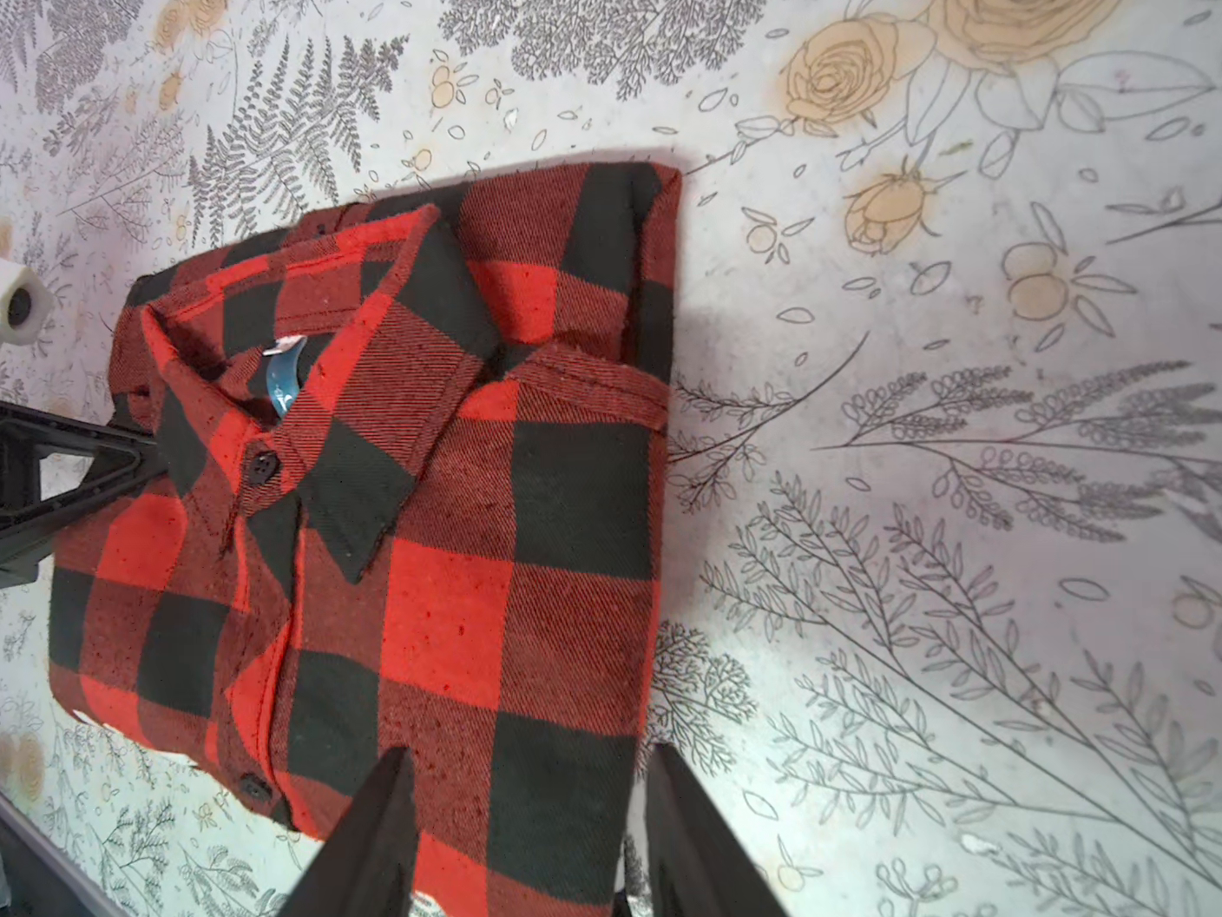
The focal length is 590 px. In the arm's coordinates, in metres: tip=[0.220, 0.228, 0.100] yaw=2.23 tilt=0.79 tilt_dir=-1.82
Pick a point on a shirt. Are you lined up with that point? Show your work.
Shirt: at (380, 572)
Spot straight below the gripper: (681, 670)
Error right in the picture ~ -0.085 m
Error up in the picture ~ 0.026 m
Picture right, in the arm's axes = (cos(yaw), sin(yaw)) = (cos(2.23), sin(2.23)) = (-0.612, 0.790)
Picture up, in the arm's axes = (-sin(yaw), cos(yaw)) = (-0.790, -0.612)
Move = error right * picture right + error up * picture up = -0.085 * (-0.612, 0.790) + 0.026 * (-0.790, -0.612) = (0.031, -0.083) m
New position = tip + move = (0.220, 0.228) + (0.031, -0.083) = (0.251, 0.145) m
Length of the move = sqrt(0.031**2 + (-0.083)**2) = 0.089 m
Lined up (within 0.02 m)? 0.089 >= 0.02, so no
